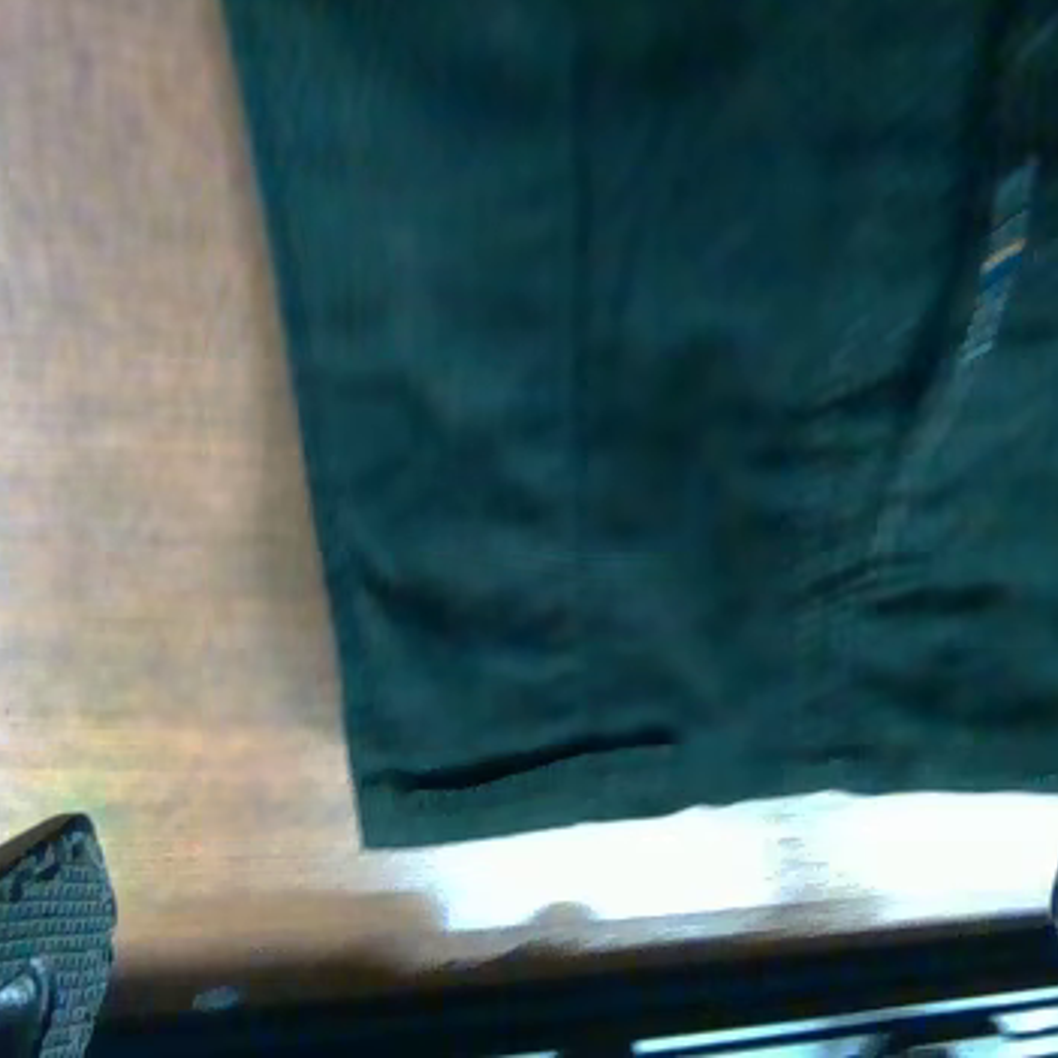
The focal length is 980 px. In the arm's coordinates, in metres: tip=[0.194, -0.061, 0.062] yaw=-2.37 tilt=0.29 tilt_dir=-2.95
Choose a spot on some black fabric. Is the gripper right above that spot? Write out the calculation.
Black fabric: pixel (920, 339)
Going straight down, the gripper lands at: (472, 455)
Error right in the image ≈ 0.077 m
Error up in the image ≈ 0.013 m
Image right, in the arm's axes = (cos(yaw), sin(yaw)) = (cos(-2.37), sin(-2.37)) = (-0.717, -0.697)
Image up, in the arm's axes = (-sin(yaw), cos(yaw)) = (0.697, -0.717)
Move = error right × image right + error up × image up = 0.077 × (-0.717, -0.697) + 0.013 × (0.697, -0.717) = (-0.046, -0.063) m
New position = tip + move = (0.194, -0.061) + (-0.046, -0.063) = (0.148, -0.124) m
Length of the move = √((-0.046)² + (-0.063)²) = 0.078 m
Lined up (within 0.02 m)? 0.078 ≥ 0.02, so no
